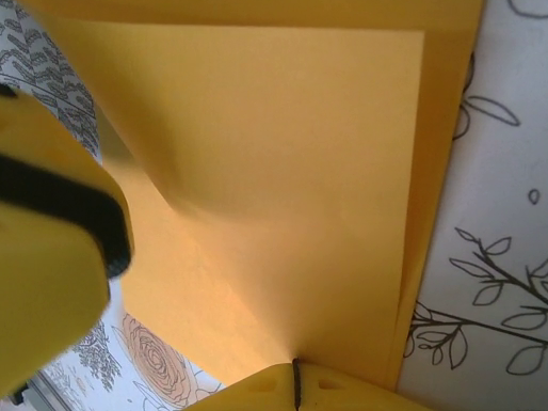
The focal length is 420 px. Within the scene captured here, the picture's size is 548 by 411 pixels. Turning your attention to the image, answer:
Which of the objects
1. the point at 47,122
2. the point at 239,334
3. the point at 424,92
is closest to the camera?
the point at 424,92

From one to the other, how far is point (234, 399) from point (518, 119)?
62mm

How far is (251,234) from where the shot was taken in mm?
81

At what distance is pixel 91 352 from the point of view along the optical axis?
0.186m

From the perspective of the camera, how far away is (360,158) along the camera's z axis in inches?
2.40

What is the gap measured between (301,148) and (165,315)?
3.13 inches

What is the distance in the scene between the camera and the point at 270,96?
67mm

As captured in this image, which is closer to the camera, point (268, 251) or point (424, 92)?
point (424, 92)

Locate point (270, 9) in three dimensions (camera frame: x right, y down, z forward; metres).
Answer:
(-0.001, -0.029, 0.064)

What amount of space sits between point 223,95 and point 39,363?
0.161ft

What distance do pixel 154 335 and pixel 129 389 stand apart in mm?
49

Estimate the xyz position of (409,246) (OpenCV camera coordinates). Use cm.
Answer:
(2.1, 0.6, 6.2)

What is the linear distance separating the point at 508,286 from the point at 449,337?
0.014 m

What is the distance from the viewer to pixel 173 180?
9.2cm

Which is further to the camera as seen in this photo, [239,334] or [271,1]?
[239,334]

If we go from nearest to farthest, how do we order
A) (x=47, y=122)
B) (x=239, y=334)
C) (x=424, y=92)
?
(x=424, y=92) < (x=47, y=122) < (x=239, y=334)

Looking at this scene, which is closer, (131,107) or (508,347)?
(508,347)

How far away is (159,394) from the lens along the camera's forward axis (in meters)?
0.150

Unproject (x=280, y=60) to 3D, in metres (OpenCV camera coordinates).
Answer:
(0.001, -0.022, 0.064)

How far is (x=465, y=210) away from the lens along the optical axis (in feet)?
0.186

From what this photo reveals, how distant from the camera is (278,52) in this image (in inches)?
2.51

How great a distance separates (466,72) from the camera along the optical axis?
51mm

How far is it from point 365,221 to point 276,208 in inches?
0.67
